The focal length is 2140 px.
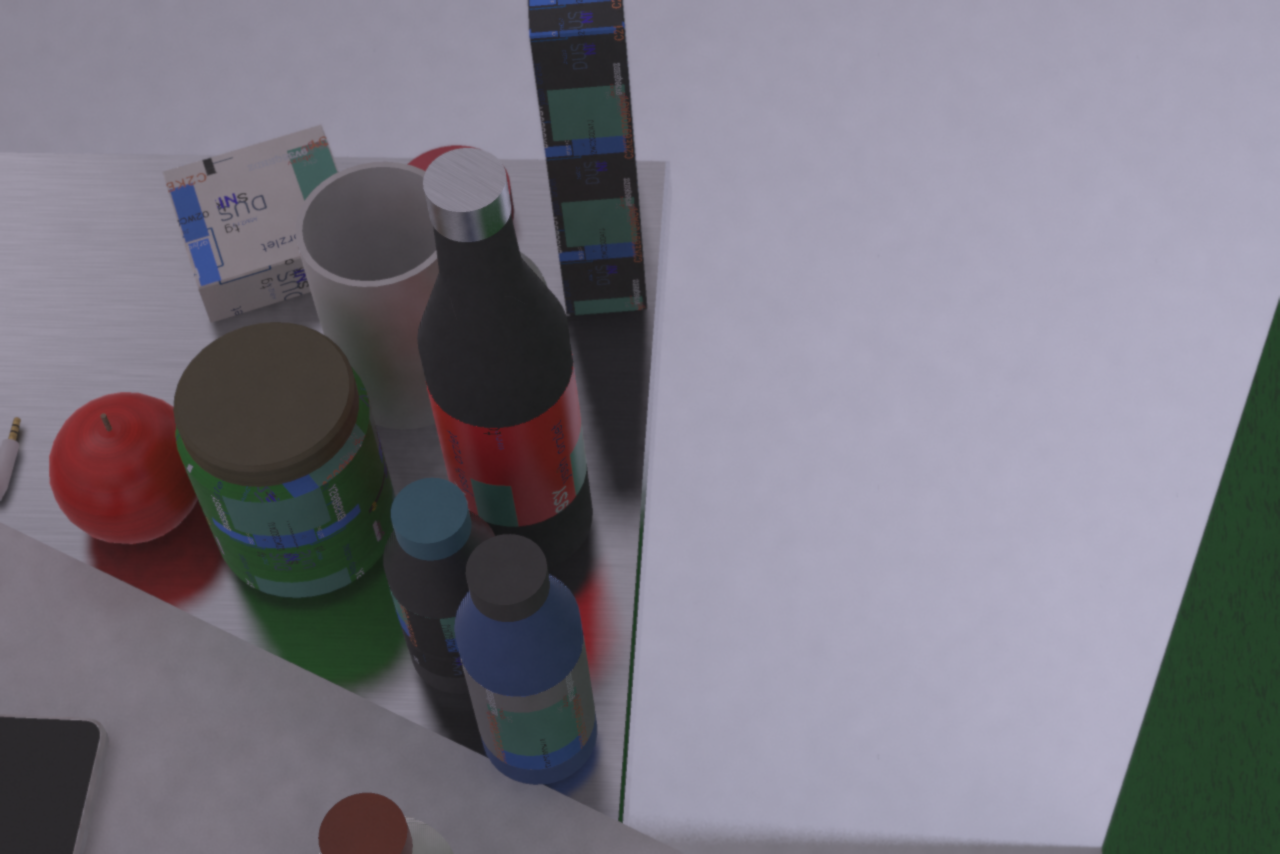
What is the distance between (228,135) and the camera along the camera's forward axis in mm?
2268

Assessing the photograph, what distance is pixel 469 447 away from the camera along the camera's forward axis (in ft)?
2.839

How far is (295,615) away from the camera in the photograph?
93.8 cm

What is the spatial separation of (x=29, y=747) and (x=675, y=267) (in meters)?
1.306

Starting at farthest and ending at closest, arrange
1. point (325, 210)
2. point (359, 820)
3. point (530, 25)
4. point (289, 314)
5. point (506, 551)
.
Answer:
point (289, 314), point (325, 210), point (530, 25), point (506, 551), point (359, 820)

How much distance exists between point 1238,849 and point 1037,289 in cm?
95.4

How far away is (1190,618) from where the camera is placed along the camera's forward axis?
4.571ft

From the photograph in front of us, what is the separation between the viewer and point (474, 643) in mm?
806

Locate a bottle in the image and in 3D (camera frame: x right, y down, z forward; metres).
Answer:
[432, 574], at (-0.081, 0.058, 0.840)

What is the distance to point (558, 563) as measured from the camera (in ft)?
3.101

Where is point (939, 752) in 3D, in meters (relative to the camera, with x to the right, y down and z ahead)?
(0.256, 0.278, 1.832)

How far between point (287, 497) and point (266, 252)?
18.7 centimetres

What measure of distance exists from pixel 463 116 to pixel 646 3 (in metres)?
0.249

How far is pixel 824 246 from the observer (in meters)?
2.143

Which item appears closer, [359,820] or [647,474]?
[359,820]

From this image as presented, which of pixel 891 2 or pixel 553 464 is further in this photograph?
pixel 891 2

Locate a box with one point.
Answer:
(589,151)

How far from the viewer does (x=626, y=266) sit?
3.255 feet

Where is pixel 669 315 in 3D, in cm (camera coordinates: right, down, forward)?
(2.9, -11.0, 210.6)
